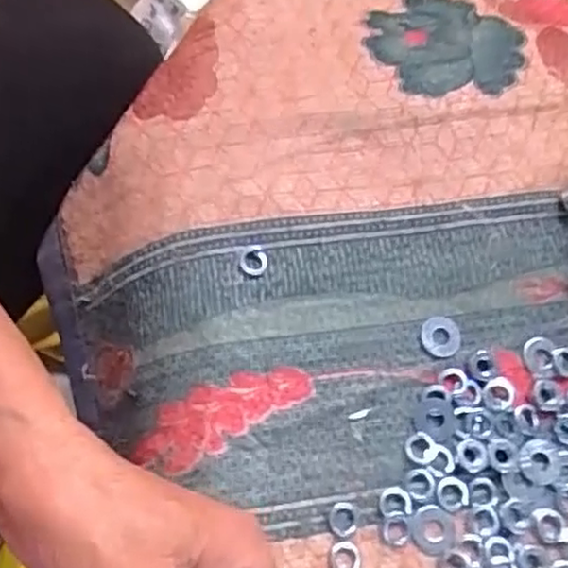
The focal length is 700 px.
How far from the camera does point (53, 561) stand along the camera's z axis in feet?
0.749

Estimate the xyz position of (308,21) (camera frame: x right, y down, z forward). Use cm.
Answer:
(1.3, -14.1, 37.4)

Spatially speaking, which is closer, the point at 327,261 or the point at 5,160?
the point at 327,261

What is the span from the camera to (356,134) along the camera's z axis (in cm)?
34.4

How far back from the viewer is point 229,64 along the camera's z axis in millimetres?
351

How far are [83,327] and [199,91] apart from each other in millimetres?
134

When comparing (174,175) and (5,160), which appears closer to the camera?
(174,175)

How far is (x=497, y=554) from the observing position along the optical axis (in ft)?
0.990

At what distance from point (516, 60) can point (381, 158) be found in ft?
0.321

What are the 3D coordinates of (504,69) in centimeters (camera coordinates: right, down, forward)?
(11.5, -11.3, 37.0)

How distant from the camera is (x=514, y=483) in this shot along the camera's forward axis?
312 mm

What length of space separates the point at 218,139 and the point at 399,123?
0.091 m

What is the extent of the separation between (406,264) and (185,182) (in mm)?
112

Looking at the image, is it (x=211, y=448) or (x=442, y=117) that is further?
(x=442, y=117)

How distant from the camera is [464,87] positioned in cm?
36.1

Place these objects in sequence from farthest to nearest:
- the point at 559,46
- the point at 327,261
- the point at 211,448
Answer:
the point at 559,46, the point at 327,261, the point at 211,448

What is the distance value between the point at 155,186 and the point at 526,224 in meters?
0.181

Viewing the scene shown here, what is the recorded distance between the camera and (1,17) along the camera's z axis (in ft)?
1.120

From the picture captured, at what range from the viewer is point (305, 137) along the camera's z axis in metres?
0.339

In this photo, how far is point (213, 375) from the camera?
0.305 meters

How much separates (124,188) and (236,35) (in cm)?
9.9

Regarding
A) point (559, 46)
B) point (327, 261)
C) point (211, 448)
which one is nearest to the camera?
point (211, 448)

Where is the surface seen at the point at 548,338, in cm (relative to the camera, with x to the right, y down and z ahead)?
(12.3, 2.5, 33.4)
